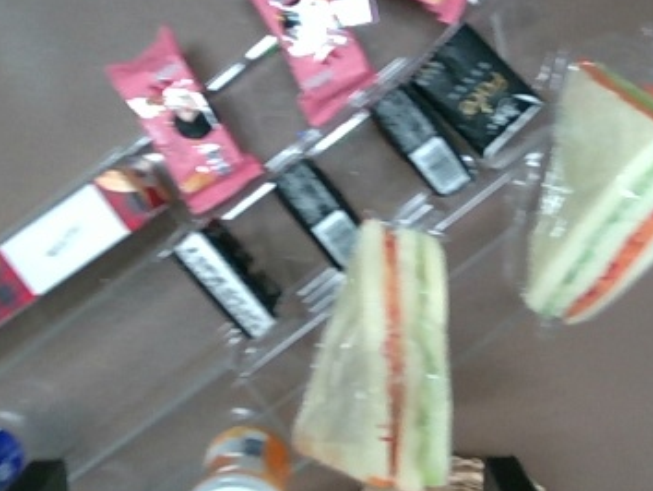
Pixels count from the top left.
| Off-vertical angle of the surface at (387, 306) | 45 degrees |
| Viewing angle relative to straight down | 8 degrees |
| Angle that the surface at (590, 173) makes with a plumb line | 6 degrees |
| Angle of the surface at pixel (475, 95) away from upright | 89 degrees |
